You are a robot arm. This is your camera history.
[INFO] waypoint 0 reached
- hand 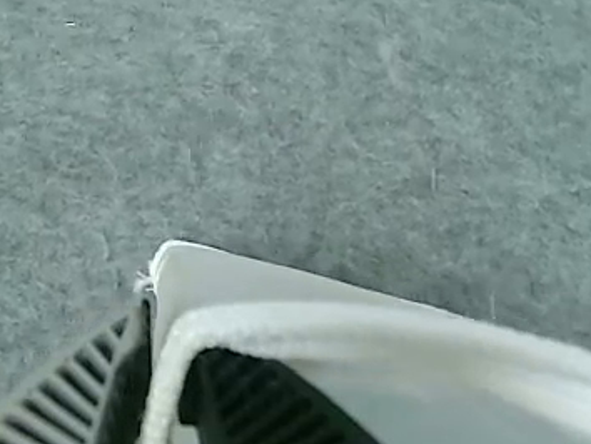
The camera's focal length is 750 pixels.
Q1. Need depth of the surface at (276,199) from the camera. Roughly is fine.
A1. 316 millimetres

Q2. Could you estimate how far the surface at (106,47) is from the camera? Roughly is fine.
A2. 330 millimetres

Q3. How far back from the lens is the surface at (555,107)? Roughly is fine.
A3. 359 millimetres

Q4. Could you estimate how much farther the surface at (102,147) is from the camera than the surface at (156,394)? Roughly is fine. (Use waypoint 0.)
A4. 192 millimetres

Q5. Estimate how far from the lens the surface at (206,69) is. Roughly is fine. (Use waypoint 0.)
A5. 335 millimetres

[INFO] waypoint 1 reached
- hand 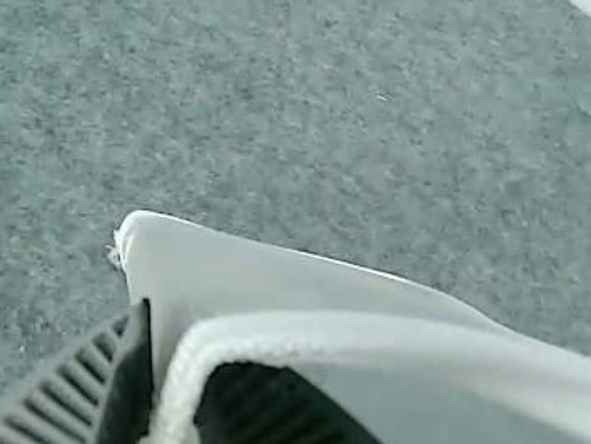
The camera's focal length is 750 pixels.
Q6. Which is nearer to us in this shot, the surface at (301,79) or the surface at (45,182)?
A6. The surface at (45,182)

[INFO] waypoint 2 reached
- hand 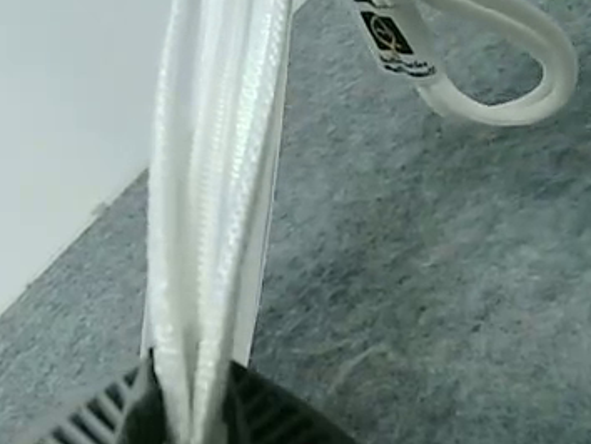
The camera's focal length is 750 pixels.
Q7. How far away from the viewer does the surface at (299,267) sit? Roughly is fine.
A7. 305 millimetres

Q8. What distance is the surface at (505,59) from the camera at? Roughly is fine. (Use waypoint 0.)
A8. 368 millimetres

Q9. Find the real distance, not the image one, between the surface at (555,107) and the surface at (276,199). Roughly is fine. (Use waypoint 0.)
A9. 140 millimetres

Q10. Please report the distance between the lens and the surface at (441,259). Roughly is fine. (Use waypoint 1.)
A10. 332 millimetres

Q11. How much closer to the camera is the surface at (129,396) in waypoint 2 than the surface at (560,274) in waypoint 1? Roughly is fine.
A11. 236 millimetres

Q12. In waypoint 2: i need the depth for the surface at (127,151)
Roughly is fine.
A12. 472 millimetres

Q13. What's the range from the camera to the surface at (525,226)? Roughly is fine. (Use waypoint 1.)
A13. 353 millimetres

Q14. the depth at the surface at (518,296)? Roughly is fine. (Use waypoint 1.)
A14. 335 millimetres

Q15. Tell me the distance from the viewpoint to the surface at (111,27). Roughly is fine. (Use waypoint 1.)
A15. 335 millimetres

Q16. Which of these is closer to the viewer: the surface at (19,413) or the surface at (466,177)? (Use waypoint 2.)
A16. The surface at (466,177)

